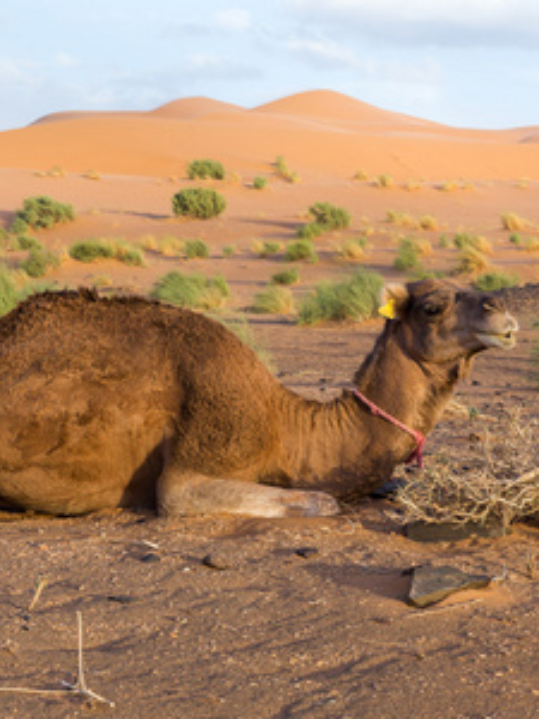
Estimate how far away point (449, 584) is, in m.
5.305
